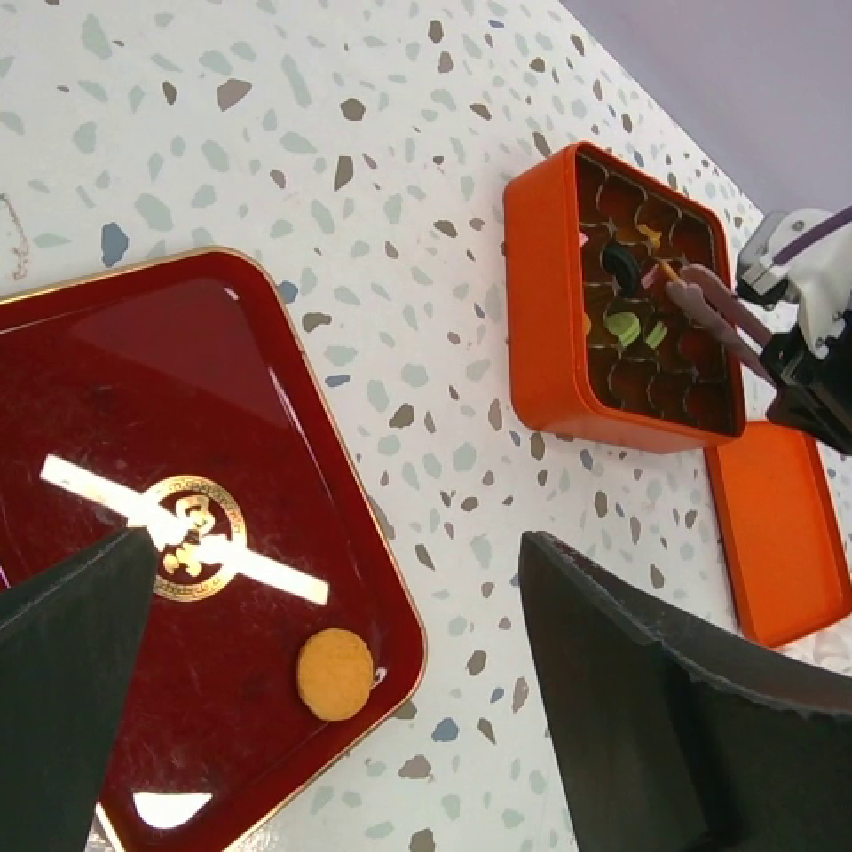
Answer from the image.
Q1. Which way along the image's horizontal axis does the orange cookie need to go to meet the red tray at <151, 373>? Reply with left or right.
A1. left

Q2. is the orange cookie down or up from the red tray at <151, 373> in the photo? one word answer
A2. down

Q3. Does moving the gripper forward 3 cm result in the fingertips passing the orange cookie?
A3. No.

